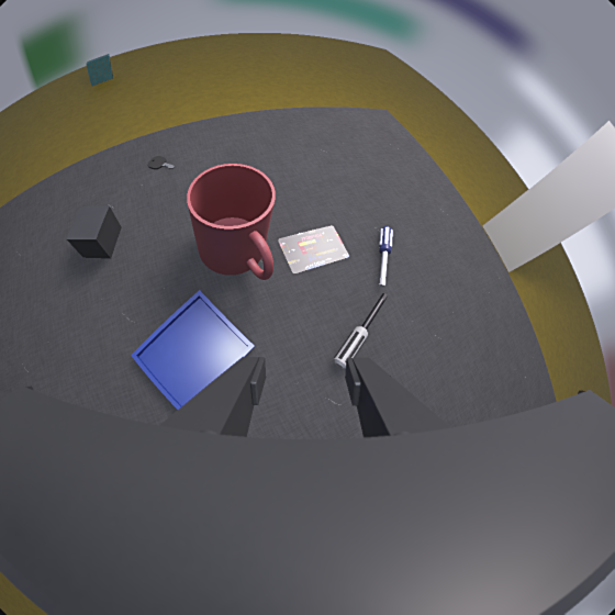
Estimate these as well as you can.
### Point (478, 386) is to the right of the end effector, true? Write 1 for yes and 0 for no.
1

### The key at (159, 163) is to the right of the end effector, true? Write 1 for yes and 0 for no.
0

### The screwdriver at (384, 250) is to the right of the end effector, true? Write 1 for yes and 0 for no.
1

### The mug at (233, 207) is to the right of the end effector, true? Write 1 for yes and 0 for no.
0

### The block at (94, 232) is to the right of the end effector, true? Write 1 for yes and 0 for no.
0

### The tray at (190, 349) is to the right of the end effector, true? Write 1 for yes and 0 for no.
0

